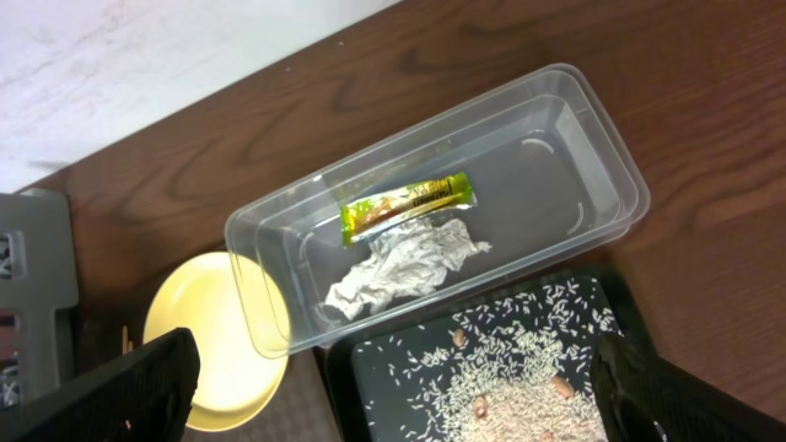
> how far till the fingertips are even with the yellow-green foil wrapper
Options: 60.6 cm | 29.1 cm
29.1 cm
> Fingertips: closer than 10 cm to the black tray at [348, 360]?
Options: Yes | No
No
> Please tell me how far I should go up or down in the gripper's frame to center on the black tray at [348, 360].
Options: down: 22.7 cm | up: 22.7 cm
down: 22.7 cm
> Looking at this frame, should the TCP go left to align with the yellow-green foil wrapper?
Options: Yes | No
Yes
